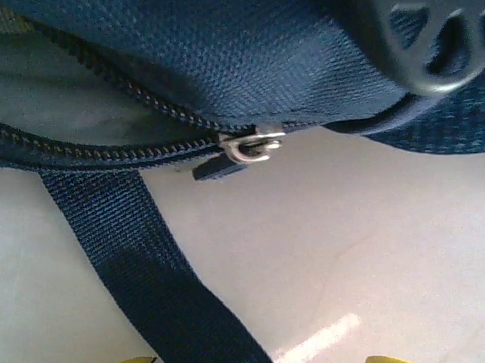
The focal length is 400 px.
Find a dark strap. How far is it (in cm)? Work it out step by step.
Pixel: (165, 311)
Edges: (154, 350), (221, 302)
Size in the image = sqrt((221 - 154)^2 + (350 - 302)^2) = 82 px
Physical size: about 2.4 cm
Distance from the camera = focal length * physical size / size in the image = 400 * 2.4 / 82 = 11.7 cm
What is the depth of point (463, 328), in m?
0.164
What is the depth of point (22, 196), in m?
0.105
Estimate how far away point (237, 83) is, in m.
0.067
